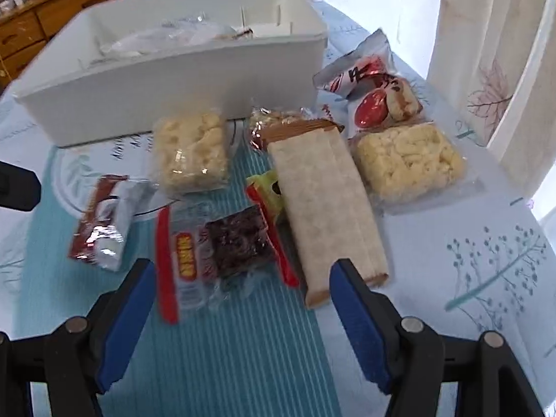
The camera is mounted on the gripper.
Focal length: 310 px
After a left-right flip of the image, is the red-and-white packet @ 372,88 to the right or left of the dark snack @ 222,243? -> Left.
After mirroring the image horizontally, which of the two has the smaller x coordinate, the brown-and-white packet @ 104,226 or the dark snack @ 222,243? -> The dark snack.
Of the long wafer pack @ 325,208 or the brown-and-white packet @ 104,226, which one would someone be wrong to call the one on the left in this photo? -> The long wafer pack.
For someone facing the lens head-on, which arm, right or left, would have to reach across their body to touch the white bin @ 167,93? -> Left.
Treating the image as a 2D array with row 0 at the bottom, is the long wafer pack @ 325,208 in a lower-numbered row than the red-and-white packet @ 372,88? -> Yes.
